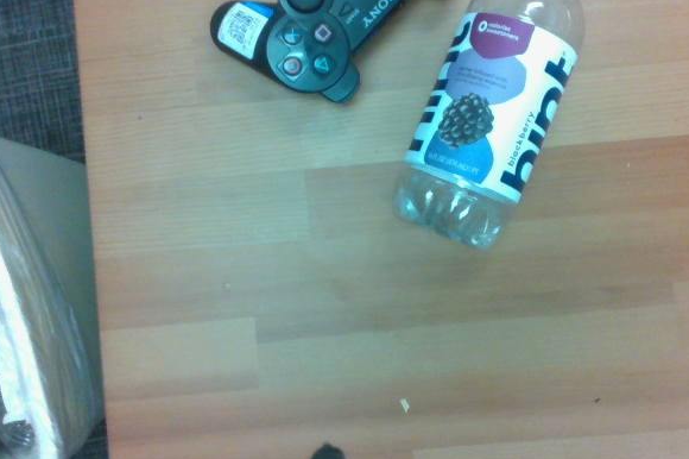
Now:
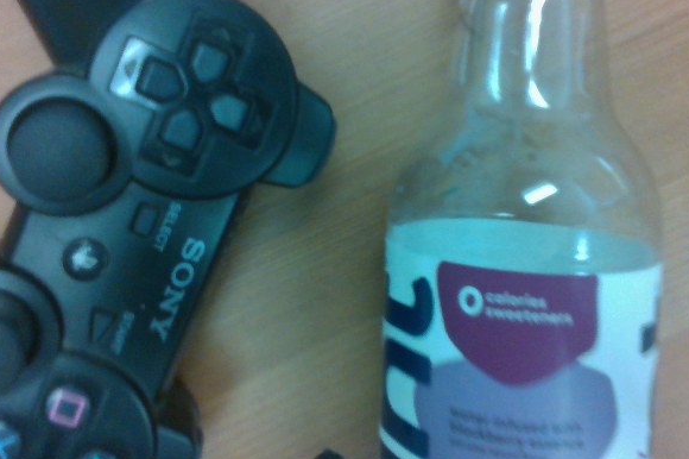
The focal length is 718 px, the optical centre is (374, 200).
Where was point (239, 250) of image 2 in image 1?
[397, 30]
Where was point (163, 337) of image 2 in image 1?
[366, 25]
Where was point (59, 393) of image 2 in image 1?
[322, 25]
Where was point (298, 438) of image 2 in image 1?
[391, 126]
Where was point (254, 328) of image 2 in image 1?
[390, 68]
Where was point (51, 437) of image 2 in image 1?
[312, 43]
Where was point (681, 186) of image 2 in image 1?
[612, 73]
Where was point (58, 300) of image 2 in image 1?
out of view
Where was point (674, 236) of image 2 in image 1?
[601, 96]
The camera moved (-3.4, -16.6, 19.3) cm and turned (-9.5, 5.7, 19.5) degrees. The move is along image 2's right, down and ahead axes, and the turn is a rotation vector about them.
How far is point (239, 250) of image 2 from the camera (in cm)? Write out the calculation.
Same point in image 1: (397, 30)
Lens distortion: small
Without the rotation = (397, 30) rotated by (9.5, -5.7, -19.5) degrees = (243, -87)
Disparity in y = -87 − 250 = -337 px
Pixels from centre = -87 − 200 = -287 px
Depth = (focal length × move down − pixels from centre × move ahead) ÷ disparity = (718 × (-16.6) − (-287) × 19.3) ÷ (-337) = (-11918.8 − (-5539.1)) ÷ (-337) = -6379.7 ÷ (-337) = 18.9 cm
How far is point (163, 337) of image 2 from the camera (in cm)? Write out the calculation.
Same point in image 1: (366, 25)
Lens distortion: small
Without the rotation = (366, 25) rotated by (9.5, -5.7, -19.5) degrees = (210, -82)
Disparity in y = -82 − 337 = -419 px
Pixels from centre = -82 − 200 = -282 px
Depth = (focal length × move down − pixels from centre × move ahead) ÷ disparity = (718 × (-16.6) − (-282) × 19.3) ÷ (-419) = (-11918.8 − (-5442.6)) ÷ (-419) = -6476.2 ÷ (-419) = 15.5 cm
